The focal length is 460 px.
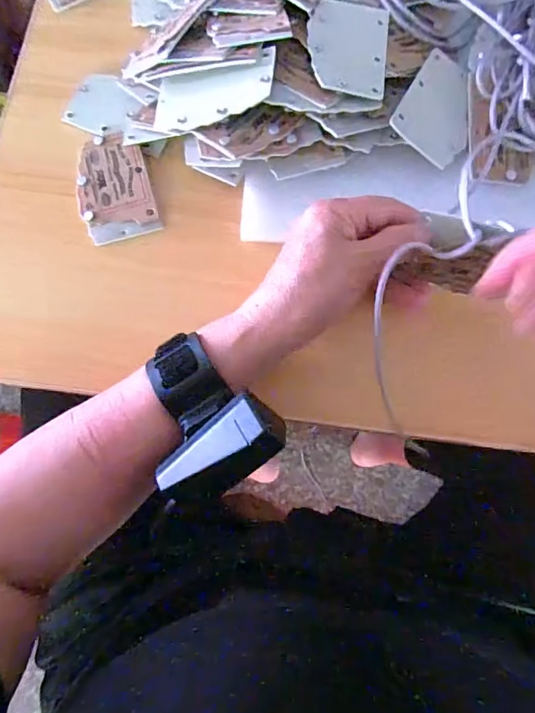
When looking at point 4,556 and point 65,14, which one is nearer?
point 4,556

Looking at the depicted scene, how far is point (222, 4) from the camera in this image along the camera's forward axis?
0.337 m

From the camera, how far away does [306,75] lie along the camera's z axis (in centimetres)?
31.3

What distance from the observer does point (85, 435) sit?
255 millimetres

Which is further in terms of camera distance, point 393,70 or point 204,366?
point 393,70

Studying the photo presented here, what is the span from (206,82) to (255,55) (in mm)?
37

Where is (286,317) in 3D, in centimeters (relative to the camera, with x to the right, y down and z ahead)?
(1.1, -2.2, 25.7)

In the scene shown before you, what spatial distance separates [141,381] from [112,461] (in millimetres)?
47

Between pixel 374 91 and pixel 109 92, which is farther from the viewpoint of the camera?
pixel 109 92

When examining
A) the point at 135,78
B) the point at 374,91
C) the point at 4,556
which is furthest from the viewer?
the point at 135,78

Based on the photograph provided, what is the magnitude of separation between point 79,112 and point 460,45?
11.86 inches

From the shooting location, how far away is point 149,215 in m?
0.340

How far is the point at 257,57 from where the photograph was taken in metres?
0.307

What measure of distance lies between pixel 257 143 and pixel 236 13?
0.104 metres

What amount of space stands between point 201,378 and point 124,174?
18.7cm

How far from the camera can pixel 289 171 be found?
330 millimetres

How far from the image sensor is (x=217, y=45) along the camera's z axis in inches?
12.33

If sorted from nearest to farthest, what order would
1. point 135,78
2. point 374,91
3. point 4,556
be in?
point 4,556
point 374,91
point 135,78

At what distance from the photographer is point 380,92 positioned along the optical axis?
0.310 meters

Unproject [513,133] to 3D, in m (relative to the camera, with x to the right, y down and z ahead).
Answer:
(0.175, -0.159, 0.329)

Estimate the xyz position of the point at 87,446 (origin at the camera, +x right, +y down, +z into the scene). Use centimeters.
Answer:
(-9.9, 5.0, 25.4)

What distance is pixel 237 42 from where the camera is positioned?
1.023 feet

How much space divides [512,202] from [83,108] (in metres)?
0.331
